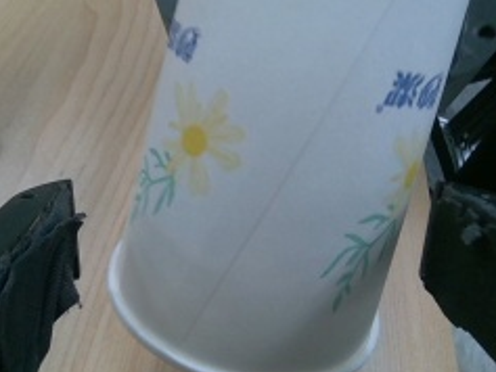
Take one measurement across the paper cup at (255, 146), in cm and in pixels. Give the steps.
Physical size ≈ 5.4 cm
Edges: (152, 119), (409, 188)
Size in pixels = √((409 − 152)² + (188 − 119)²) = 266 px
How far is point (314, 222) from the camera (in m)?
0.087
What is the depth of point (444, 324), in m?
0.244
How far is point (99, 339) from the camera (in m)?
0.192
